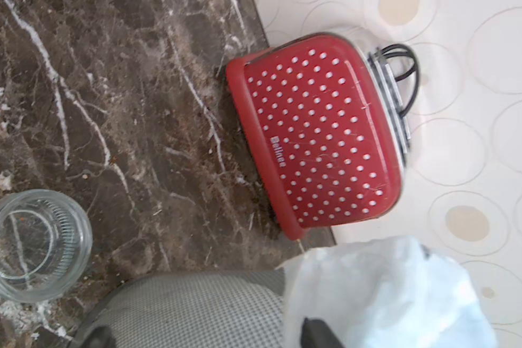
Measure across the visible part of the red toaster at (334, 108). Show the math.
Actual size ≈ 23.8 cm
Edges: (310, 35), (370, 218)
Apparent size = √((370 − 310)² + (218 − 35)²) = 193 px
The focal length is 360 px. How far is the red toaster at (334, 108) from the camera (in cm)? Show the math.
Distance = focal length × actual size ÷ apparent size = 360 × 23.8 ÷ 193 = 44.4 cm
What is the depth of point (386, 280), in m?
0.165
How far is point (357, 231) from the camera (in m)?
0.685
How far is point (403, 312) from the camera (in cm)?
15.1
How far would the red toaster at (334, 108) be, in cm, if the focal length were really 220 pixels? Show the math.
Distance = focal length × actual size ÷ apparent size = 220 × 23.8 ÷ 193 = 27.1 cm
